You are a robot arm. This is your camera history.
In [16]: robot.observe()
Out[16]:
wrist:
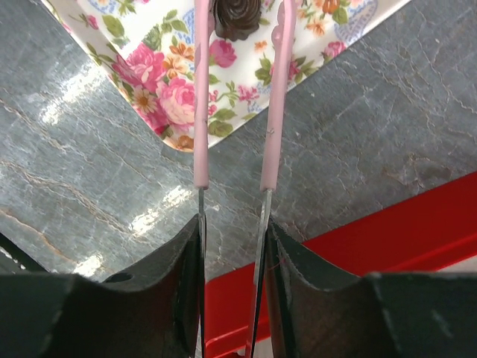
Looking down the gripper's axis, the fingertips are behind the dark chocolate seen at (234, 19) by 86 millimeters.
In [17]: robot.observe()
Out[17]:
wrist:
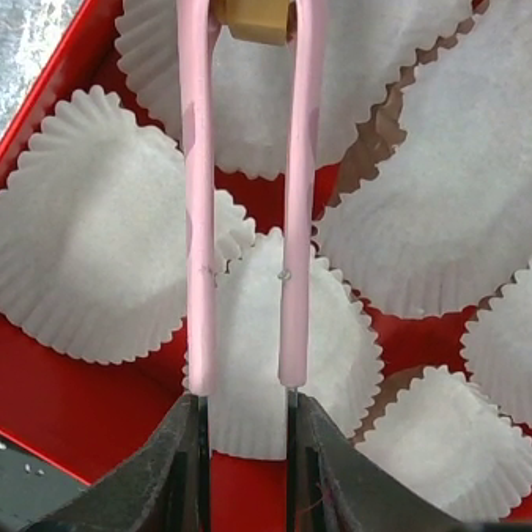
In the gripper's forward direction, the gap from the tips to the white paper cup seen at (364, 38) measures 73 millimeters.
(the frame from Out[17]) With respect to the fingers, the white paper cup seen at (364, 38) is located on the right.
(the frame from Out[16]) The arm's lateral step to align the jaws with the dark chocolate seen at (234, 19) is 1 millimeter to the right.
